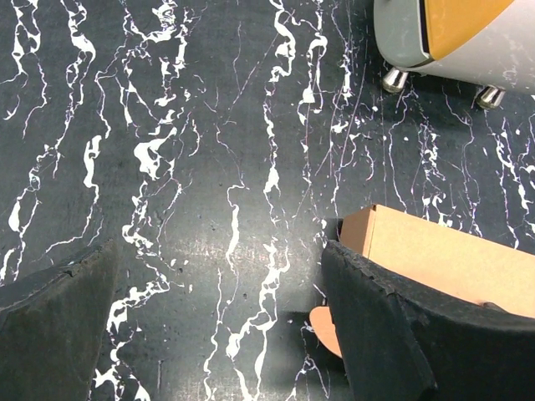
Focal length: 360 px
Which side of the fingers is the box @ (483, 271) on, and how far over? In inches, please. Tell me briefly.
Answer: 9 inches right to line up with the box.
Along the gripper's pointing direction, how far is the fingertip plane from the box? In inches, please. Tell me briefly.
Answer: Approximately 3 inches.
